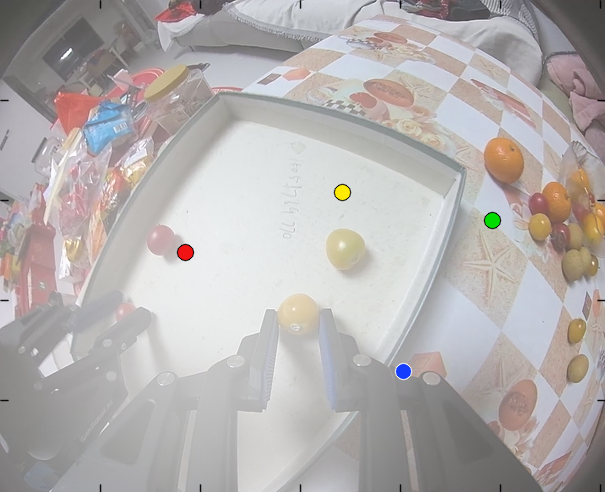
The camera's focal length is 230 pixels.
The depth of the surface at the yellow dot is 15.0 centimetres.
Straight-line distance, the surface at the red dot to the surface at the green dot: 23.2 centimetres.
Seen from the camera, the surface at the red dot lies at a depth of 16.0 centimetres.
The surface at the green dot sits 12.7 centimetres from the camera.
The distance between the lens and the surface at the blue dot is 11.8 centimetres.
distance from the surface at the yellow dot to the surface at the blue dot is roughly 12.1 centimetres
